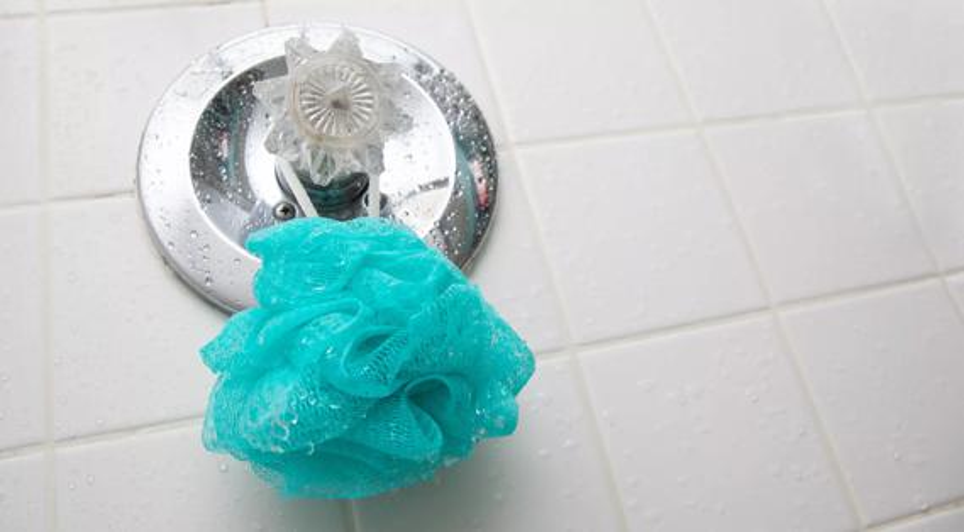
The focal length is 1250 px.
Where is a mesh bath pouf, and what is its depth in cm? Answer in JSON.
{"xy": [358, 361], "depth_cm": 47.7}
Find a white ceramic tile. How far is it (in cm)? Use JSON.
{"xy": [637, 234], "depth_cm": 62.9}
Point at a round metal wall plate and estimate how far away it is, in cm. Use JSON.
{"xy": [239, 170], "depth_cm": 60.3}
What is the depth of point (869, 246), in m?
0.65
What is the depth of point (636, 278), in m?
0.62
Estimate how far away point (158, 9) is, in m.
0.63
